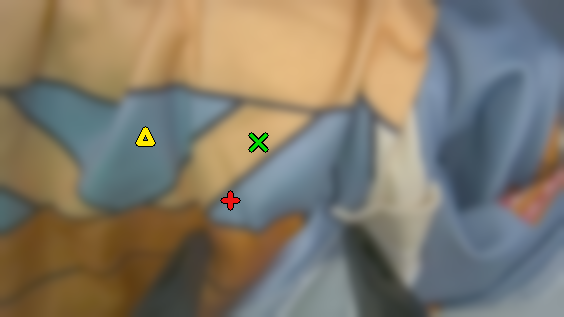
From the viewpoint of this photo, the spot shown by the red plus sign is 8.3 centimeters away.
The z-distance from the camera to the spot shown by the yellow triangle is 8.0 centimeters.
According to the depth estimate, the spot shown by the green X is 7.7 centimeters from the camera.
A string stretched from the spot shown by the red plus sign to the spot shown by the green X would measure 1.7 centimeters.
